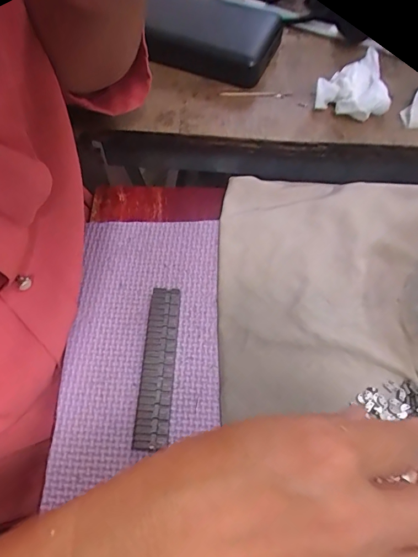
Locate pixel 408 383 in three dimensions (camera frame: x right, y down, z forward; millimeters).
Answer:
(119, 62, 244)

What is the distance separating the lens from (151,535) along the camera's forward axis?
0.422ft

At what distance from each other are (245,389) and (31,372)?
13.0cm

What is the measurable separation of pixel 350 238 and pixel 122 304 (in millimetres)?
167

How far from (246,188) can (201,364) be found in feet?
0.471

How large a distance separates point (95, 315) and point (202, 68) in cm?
22.8

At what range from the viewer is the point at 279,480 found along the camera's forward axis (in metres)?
0.130

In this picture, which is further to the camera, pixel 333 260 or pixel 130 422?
pixel 333 260

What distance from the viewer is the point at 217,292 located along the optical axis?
0.279 meters

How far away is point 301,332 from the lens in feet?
0.845

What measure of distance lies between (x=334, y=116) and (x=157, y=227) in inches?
6.30

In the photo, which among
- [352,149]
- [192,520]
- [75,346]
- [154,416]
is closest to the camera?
[192,520]

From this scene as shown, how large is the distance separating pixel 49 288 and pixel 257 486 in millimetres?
175

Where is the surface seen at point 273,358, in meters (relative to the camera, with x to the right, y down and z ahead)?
(0.040, 0.050, 0.256)

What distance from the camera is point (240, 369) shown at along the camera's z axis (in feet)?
0.827

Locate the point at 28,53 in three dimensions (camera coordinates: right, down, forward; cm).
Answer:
(-8.8, -11.0, 20.1)

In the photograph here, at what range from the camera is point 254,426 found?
0.147 metres

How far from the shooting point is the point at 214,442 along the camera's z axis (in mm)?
146

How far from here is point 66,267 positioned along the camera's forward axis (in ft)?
0.836

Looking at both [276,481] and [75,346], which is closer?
[276,481]

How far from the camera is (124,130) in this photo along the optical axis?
318mm

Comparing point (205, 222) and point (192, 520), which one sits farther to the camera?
point (205, 222)

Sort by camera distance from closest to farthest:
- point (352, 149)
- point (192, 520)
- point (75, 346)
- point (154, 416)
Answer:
point (192, 520), point (154, 416), point (75, 346), point (352, 149)
